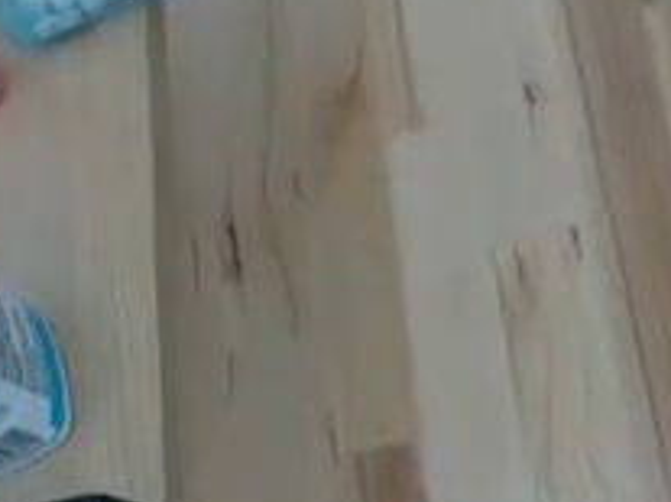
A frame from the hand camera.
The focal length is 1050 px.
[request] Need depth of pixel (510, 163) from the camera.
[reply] 47.7 cm.
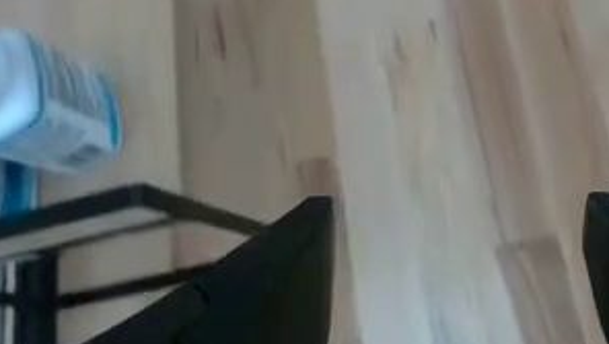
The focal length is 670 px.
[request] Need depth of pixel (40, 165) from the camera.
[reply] 32.8 cm.
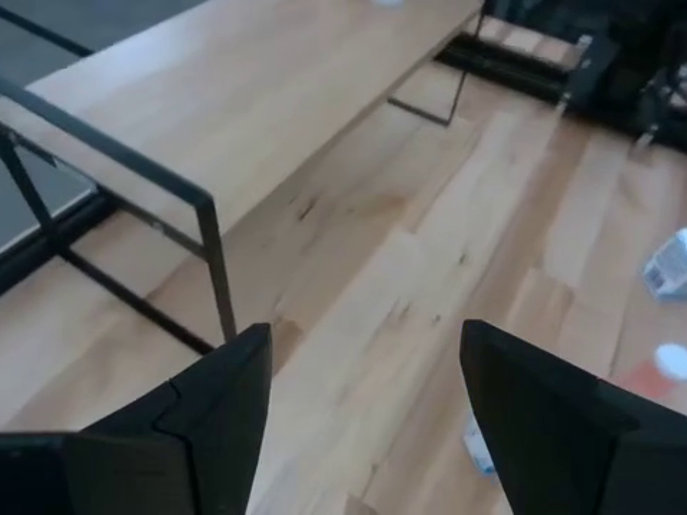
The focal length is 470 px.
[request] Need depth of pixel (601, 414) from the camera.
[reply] 6.4 cm.
